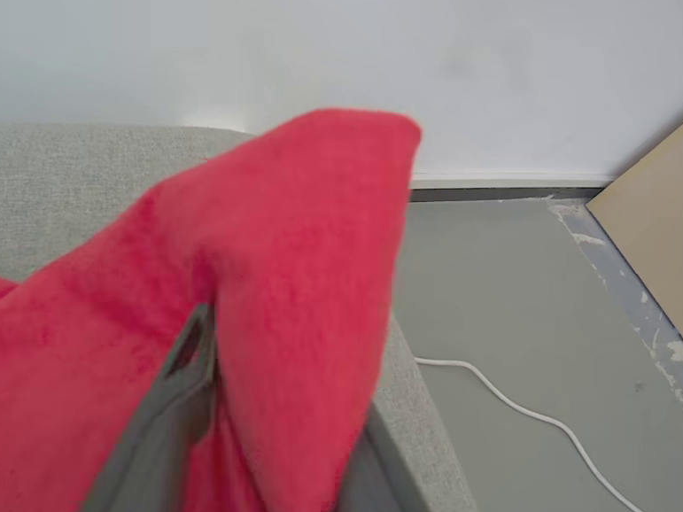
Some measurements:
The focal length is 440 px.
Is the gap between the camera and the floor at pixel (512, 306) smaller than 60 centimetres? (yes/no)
No.
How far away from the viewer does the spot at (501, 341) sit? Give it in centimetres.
87.7 centimetres.
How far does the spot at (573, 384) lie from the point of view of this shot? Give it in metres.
0.880 metres.
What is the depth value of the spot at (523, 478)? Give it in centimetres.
74.0 centimetres.
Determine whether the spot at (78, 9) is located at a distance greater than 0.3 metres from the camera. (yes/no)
Yes.
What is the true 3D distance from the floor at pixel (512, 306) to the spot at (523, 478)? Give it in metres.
0.322 metres.
